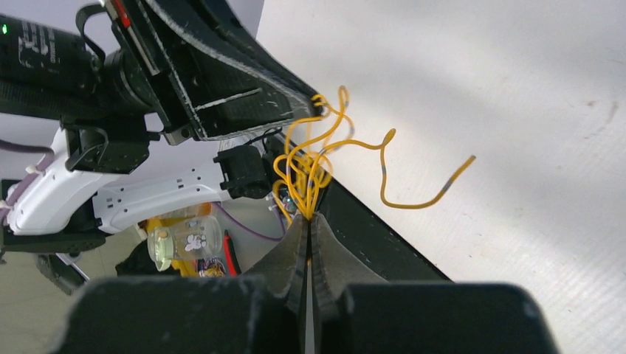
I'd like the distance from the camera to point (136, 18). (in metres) About 0.179 m from the camera.
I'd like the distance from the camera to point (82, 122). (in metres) About 0.254 m from the camera.
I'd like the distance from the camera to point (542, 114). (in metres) About 0.305 m from the camera.
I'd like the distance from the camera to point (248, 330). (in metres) About 0.029 m from the camera.
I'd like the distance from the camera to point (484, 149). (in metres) About 0.347 m from the camera.
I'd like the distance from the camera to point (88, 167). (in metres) About 0.296 m from the camera.
